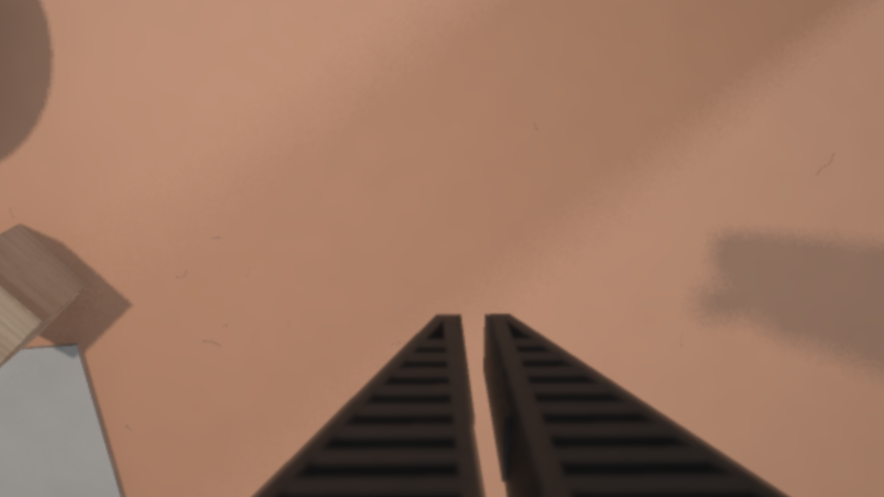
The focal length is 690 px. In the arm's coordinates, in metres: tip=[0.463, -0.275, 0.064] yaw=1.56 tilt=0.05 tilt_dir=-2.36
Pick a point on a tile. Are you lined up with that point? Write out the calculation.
Tile: at (20, 433)
Where the gripper would land: (455, 162)
Error right in the picture ≈ -0.205 m
Error up in the picture ≈ -0.130 m
Picture right, in the arm's axes = (cos(yaw), sin(yaw)) = (cos(1.56), sin(1.56)) = (0.011, 1.000)
Picture up, in the arm's axes = (-sin(yaw), cos(yaw)) = (-1.000, 0.011)
Move = error right × picture right + error up × picture up = -0.205 × (0.011, 1.000) + (-0.130) × (-1.000, 0.011) = (0.128, -0.206) m
Goal = tip + move = (0.463, -0.275) + (0.128, -0.206) = (0.591, -0.481) m
Length of the move = √(0.128² + (-0.206)²) = 0.243 m
Lined up (within 0.02 m)? 0.243 ≥ 0.02, so no
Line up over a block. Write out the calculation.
Block: at (0, 299)
Where the gripper would land: (455, 162)
Error right in the picture ≈ -0.174 m
Error up in the picture ≈ -0.044 m
Picture right, in the arm's axes = (cos(yaw), sin(yaw)) = (cos(1.56), sin(1.56)) = (0.011, 1.000)
Picture up, in the arm's axes = (-sin(yaw), cos(yaw)) = (-1.000, 0.011)
Move = error right × picture right + error up × picture up = -0.174 × (0.011, 1.000) + (-0.044) × (-1.000, 0.011) = (0.042, -0.174) m
Goal = tip + move = (0.463, -0.275) + (0.042, -0.174) = (0.505, -0.449) m
Length of the move = √(0.042² + (-0.174)²) = 0.179 m
Lined up before the move (within 0.02 m)? 0.179 ≥ 0.02, so no
